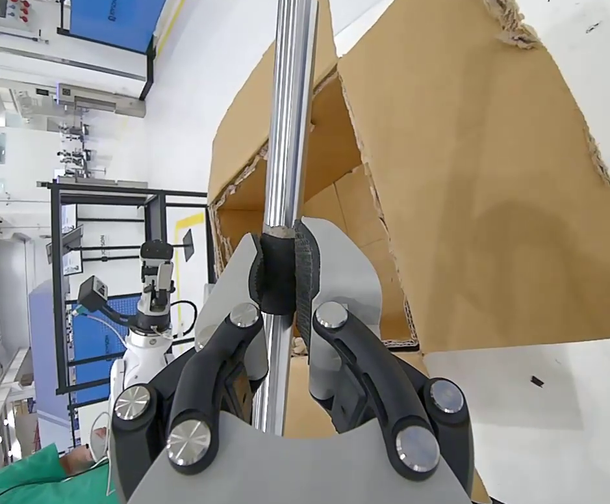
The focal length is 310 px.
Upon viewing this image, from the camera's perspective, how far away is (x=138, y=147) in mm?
4403

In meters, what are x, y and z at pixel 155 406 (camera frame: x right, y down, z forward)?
(-0.035, 0.035, 0.073)

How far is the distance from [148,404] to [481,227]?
0.548 feet

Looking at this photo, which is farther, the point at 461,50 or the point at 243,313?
the point at 461,50

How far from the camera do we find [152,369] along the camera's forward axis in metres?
0.573

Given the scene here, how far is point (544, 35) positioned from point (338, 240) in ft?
1.043

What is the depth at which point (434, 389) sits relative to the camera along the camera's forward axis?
74 mm

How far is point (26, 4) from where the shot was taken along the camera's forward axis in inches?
121.09

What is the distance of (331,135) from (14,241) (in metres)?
6.116

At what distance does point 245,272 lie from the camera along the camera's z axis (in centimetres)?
10.9

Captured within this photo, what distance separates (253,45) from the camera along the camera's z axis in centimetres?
201.1

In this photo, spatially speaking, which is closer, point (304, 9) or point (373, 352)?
point (373, 352)

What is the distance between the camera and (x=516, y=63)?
0.141 meters

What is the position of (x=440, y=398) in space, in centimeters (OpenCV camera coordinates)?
(3.1, 3.4, 7.2)

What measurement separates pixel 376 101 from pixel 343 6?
1517 mm

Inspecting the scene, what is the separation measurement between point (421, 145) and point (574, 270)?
110mm

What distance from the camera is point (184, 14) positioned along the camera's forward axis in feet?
10.202

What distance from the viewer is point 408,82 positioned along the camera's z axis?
0.197m

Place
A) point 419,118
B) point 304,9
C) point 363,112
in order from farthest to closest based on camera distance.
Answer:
point 363,112
point 419,118
point 304,9

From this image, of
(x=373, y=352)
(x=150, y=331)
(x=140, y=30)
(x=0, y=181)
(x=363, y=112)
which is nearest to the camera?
(x=373, y=352)

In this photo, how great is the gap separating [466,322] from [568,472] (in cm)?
23.4

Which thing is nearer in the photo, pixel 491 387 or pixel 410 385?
pixel 410 385

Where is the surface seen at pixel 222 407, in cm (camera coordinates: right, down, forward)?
(-2.0, 3.7, 7.5)
